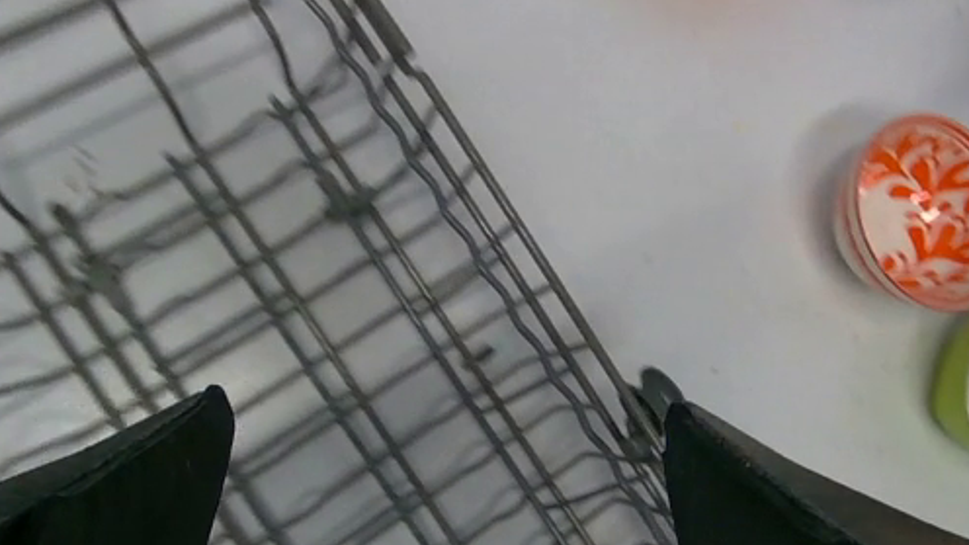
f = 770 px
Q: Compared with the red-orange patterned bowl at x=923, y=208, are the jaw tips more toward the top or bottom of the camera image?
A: bottom
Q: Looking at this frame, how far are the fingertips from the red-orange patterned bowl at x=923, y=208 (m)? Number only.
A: 0.445
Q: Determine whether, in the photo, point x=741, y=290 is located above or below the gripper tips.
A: above
